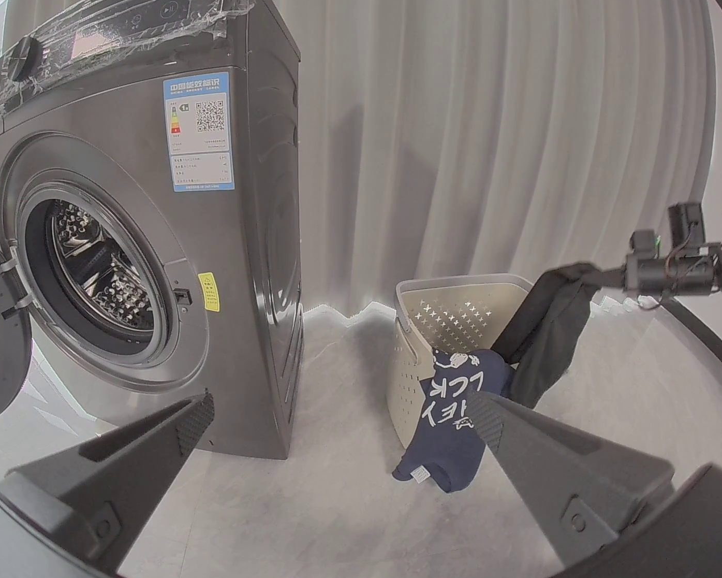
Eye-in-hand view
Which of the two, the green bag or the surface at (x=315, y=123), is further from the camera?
I can't find the green bag in this picture.
In this image, which is closer: the surface at (x=555, y=325) or the surface at (x=574, y=210)?
The surface at (x=555, y=325)
